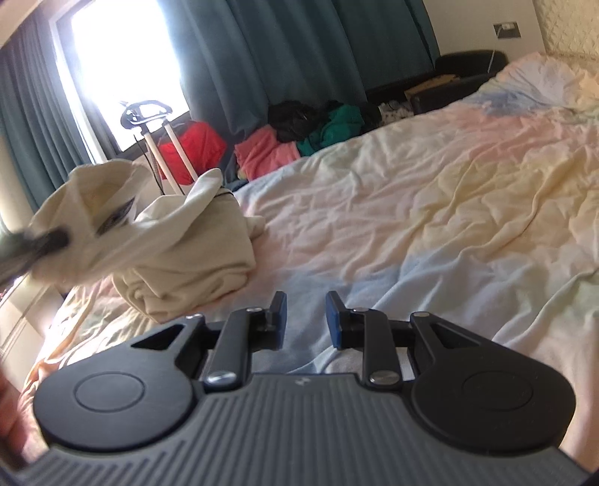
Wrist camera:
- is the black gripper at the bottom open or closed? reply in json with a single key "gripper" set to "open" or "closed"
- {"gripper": "open"}
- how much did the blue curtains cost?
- the photo can't tell me what the curtains cost.
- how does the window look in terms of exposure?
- overexposed, blown out to white
- Given the spot at pixel (95,316) and the bed at (431,209), return the one closer to the camera. Return JSON.
- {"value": "bed at (431,209)"}
- Which is at less depth: the spot at pixel (160,114) or the spot at pixel (474,187)? Return JSON.
- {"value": "spot at pixel (474,187)"}
